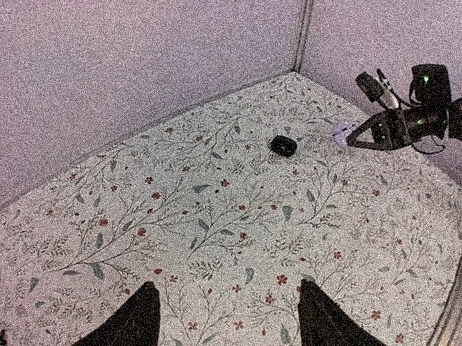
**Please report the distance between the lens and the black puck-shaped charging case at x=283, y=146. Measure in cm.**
approx. 49.5 centimetres

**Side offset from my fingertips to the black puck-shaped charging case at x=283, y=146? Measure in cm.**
11.0 centimetres to the right

